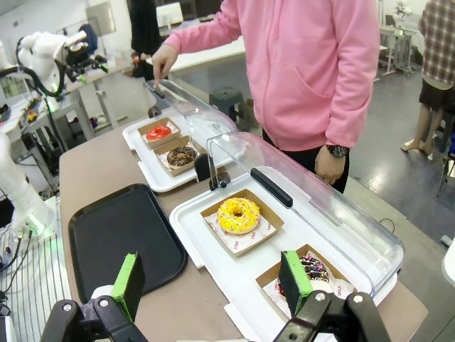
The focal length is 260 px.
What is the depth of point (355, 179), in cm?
179.1
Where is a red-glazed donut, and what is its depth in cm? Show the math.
Location: (158, 132)
Edges: (146, 136), (170, 128)
Apparent span = sqrt((170 - 146)^2 + (136 - 128)^2) = 25 px
Physical span ≈ 8.3 cm
Depth = focal length * physical span / apparent span = 260 * 8.3 / 25 = 86.3 cm
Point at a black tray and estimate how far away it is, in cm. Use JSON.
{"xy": [126, 222], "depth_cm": 62.6}
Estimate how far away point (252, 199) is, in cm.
59.4
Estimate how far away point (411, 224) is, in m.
1.35
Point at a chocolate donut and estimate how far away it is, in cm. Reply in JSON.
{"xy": [180, 156], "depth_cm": 73.8}
